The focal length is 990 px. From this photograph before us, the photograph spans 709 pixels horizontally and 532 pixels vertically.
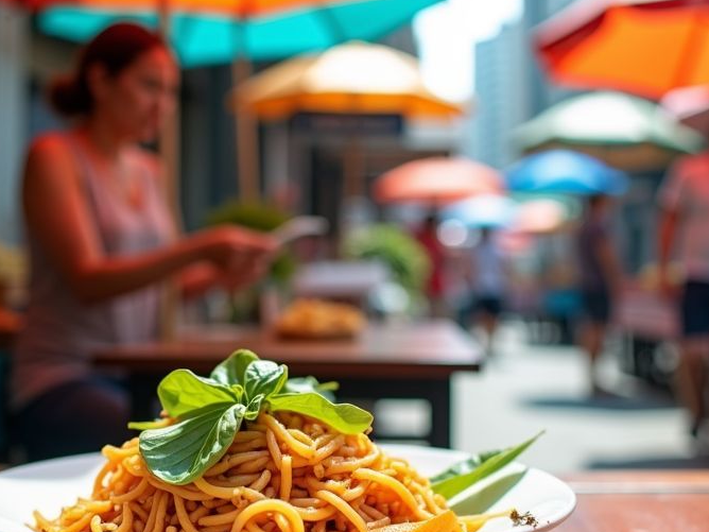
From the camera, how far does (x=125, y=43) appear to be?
267 cm

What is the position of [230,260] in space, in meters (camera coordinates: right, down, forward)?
(-0.31, -0.01, 2.47)

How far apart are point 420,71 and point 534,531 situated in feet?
20.6

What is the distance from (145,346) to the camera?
269 cm

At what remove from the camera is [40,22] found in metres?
5.32

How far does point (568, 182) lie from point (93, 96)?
31.1ft

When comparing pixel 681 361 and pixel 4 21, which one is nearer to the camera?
pixel 681 361

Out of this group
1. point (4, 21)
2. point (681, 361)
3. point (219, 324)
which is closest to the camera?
point (219, 324)

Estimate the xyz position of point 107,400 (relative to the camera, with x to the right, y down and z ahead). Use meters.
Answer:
(-0.64, 0.35, 2.56)

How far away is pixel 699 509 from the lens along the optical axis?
4.23ft

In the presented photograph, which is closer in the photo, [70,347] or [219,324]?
[70,347]

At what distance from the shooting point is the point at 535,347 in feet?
53.2

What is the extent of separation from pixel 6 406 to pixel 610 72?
4273 mm

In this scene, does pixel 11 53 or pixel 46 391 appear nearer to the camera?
pixel 46 391

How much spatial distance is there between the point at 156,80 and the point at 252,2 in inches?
38.1

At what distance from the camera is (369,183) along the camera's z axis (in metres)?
34.6

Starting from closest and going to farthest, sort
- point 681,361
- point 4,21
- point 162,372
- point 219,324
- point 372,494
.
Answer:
point 372,494, point 162,372, point 219,324, point 681,361, point 4,21

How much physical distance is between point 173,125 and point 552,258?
30.8 metres

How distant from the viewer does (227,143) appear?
12.0 metres

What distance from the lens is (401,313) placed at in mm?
10750

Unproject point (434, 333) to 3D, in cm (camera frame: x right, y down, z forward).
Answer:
(26, 22, 327)

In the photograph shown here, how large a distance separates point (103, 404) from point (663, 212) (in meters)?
4.52

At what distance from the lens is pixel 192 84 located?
12.4 metres
